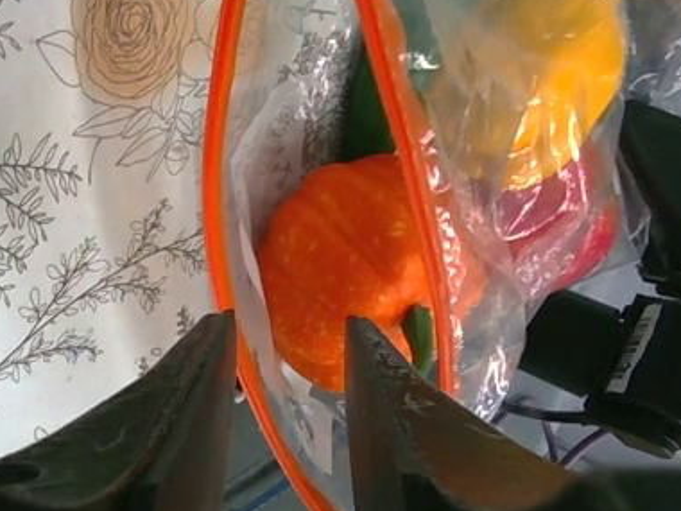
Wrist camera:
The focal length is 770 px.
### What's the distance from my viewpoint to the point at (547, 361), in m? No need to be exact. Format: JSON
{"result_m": 0.50}

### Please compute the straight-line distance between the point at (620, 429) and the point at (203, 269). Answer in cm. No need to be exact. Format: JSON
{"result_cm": 32}

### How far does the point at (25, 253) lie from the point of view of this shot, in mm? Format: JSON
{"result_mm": 180}

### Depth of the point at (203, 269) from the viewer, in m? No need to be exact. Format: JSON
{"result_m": 0.24}

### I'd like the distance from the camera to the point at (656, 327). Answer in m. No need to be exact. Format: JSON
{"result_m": 0.47}

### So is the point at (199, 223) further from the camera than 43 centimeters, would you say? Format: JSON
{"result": false}

